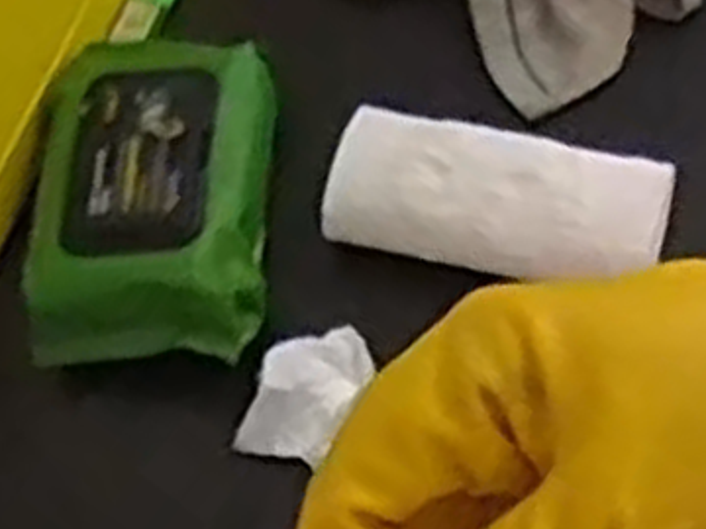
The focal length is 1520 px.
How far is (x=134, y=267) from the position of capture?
2.137ft

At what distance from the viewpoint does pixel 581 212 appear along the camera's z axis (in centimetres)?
65.5

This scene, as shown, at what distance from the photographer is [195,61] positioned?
715 mm

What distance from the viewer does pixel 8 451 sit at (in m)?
0.737

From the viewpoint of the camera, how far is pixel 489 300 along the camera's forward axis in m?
0.298

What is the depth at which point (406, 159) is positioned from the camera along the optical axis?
0.674 m

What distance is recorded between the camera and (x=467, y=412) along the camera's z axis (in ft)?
0.961

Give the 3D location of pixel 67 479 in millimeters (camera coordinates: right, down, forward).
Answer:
(-130, 99, 730)

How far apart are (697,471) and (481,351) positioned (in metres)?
0.047

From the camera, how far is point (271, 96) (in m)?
0.724

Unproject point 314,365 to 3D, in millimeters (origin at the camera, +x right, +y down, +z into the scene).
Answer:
(-16, 43, 656)

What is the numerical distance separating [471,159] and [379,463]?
1.267ft

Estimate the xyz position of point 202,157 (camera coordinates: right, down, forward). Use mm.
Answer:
(-65, -47, 677)

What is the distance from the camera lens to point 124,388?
0.722m

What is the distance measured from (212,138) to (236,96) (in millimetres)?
30

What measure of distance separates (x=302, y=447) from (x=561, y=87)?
0.728ft

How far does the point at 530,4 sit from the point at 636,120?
0.258 feet
